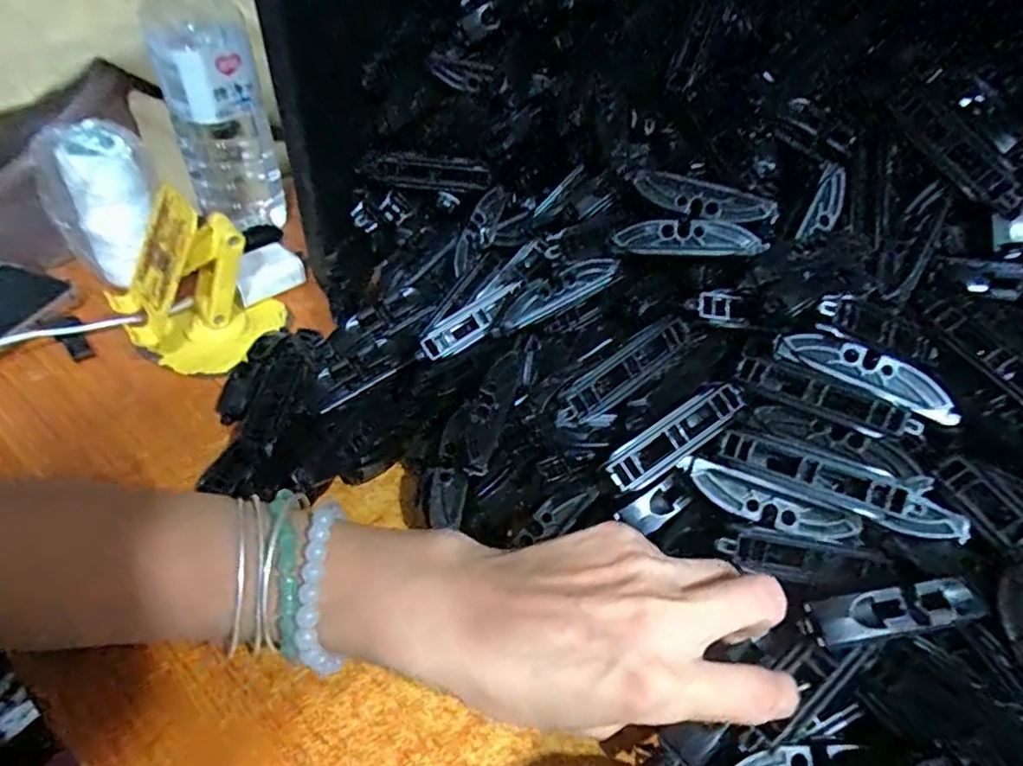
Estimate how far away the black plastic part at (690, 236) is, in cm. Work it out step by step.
Endpoints: (612, 238), (759, 238)
Real span ~ 8.0 cm
Span in pixels = 759 - 612 = 147 px
Focal length ~ 600 px
Distance from the camera = focal length * real span / span in pixels = 600 * 8.0 / 147 = 32.7 cm
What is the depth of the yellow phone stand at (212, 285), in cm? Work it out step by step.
Endpoints: (143, 248), (286, 326)
Real span ~ 10.5 cm
Span in pixels = sqrt((286 - 143)**2 + (326 - 248)**2) = 163 px
Distance from the camera = focal length * real span / span in pixels = 600 * 10.5 / 163 = 38.7 cm
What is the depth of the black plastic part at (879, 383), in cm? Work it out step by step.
Endpoints: (776, 339), (959, 416)
Real span ~ 9.3 cm
Span in pixels = sqrt((959 - 776)**2 + (416 - 339)**2) = 199 px
Distance from the camera = focal length * real span / span in pixels = 600 * 9.3 / 199 = 28.0 cm
